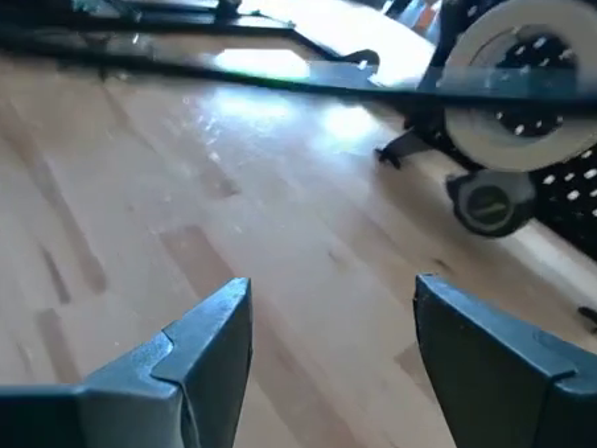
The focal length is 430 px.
**What's the depth to pixel 116,272 (centimeters)? A rough figure will do. Number only.**
27

**Of pixel 555,213 and pixel 518,4, which one is farther from the camera?**
pixel 555,213

**Pixel 369,320 closer than 40 cm to the lens? Return a boolean.**
true

**distance from camera to pixel 239,291 (centimeters)? A rough figure will do. Number only.**
9

**Along the viewing direction, how far away is pixel 406,249 (centimeters)? A rough figure will do. Number only.**
37

